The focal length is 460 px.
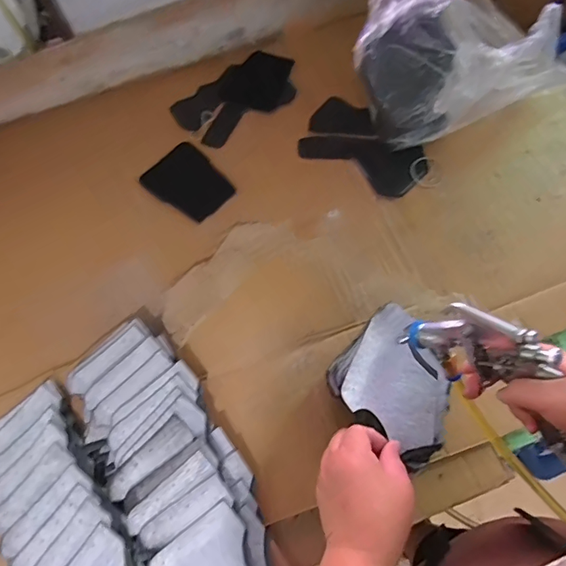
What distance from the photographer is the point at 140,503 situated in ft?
1.584

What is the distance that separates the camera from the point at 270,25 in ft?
2.415

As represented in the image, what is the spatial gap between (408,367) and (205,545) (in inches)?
11.10

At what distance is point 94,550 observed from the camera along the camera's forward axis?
0.480 metres

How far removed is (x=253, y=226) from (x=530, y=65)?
18.46 inches

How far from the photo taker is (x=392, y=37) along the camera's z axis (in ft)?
1.825

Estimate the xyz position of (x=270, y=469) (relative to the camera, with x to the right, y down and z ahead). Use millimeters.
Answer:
(-14, 219, 536)

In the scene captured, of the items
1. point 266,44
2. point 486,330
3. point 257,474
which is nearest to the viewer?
point 486,330

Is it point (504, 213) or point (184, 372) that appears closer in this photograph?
point (184, 372)

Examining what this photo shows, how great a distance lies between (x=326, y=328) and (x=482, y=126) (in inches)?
15.34

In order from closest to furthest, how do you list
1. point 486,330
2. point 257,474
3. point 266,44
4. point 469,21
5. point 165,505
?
point 486,330 → point 165,505 → point 257,474 → point 469,21 → point 266,44

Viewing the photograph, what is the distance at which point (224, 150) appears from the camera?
0.688 metres

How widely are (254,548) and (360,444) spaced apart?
188 mm

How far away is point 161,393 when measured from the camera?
20.92 inches

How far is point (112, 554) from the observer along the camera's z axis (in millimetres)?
482

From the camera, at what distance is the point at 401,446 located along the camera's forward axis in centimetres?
44.1

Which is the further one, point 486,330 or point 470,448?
point 470,448

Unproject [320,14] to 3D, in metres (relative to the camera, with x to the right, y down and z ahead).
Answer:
(0.063, -0.456, 0.772)

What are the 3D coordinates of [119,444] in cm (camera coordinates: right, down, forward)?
(-18.3, 18.1, 51.0)

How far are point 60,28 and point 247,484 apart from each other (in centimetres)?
68.0

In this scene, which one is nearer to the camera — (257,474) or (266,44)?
(257,474)

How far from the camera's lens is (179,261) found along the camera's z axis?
629mm

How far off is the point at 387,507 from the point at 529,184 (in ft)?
1.652
